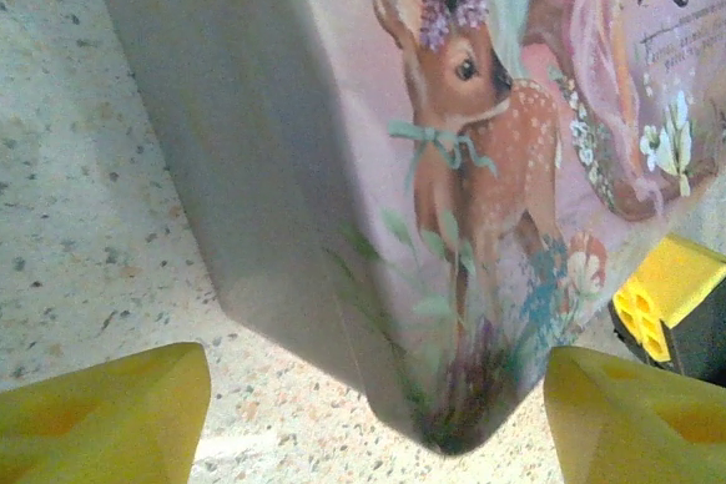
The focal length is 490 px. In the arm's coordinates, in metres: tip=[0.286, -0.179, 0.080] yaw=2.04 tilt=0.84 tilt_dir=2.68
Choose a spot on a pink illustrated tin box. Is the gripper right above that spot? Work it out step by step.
Pink illustrated tin box: at (494, 80)
Where the gripper would land: (375, 369)
Gap right in the picture ≈ 0.013 m
Gap up in the picture ≈ 0.055 m
Picture right, in the arm's axes = (cos(yaw), sin(yaw)) = (cos(2.04), sin(2.04)) = (-0.452, 0.892)
Picture up, in the arm's axes = (-sin(yaw), cos(yaw)) = (-0.892, -0.452)
Move = gap right × picture right + gap up × picture up = 0.013 × (-0.452, 0.892) + 0.055 × (-0.892, -0.452) = (-0.055, -0.013) m
New position = tip + move = (0.286, -0.179) + (-0.055, -0.013) = (0.231, -0.192) m
Distance to move = √((-0.055)² + (-0.013)²) = 0.057 m
Lined up (within 0.02 m)? 0.057 ≥ 0.02, so no
